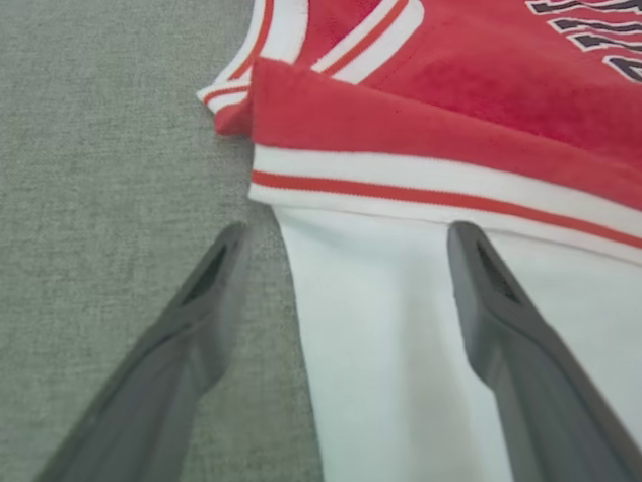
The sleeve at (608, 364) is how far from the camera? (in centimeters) 11.8 centimetres
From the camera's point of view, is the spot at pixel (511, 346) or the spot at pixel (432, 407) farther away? the spot at pixel (432, 407)
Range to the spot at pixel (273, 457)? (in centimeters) 10.6 centimetres
